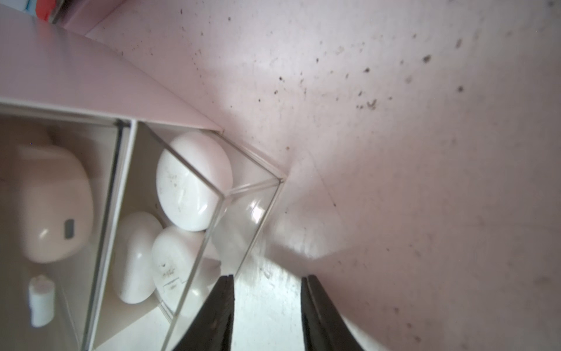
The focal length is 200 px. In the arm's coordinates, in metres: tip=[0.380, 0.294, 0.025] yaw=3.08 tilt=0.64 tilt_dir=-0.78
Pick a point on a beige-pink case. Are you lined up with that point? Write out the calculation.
Beige-pink case: at (54, 206)
Going straight down, the gripper lands at: (285, 272)
Offset right in the image ≈ -0.068 m
Offset up in the image ≈ 0.040 m
Image right, in the arm's axes = (cos(yaw), sin(yaw)) = (cos(3.08), sin(3.08)) = (-0.998, 0.062)
Image up, in the arm's axes = (-sin(yaw), cos(yaw)) = (-0.062, -0.998)
Move = offset right * image right + offset up * image up = -0.068 * (-0.998, 0.062) + 0.040 * (-0.062, -0.998) = (0.065, -0.044) m
Goal = tip + move = (0.380, 0.294) + (0.065, -0.044) = (0.445, 0.250) m
Length of the move = sqrt(0.065^2 + (-0.044)^2) = 0.078 m
Lined up (within 0.02 m)? 0.078 >= 0.02, so no
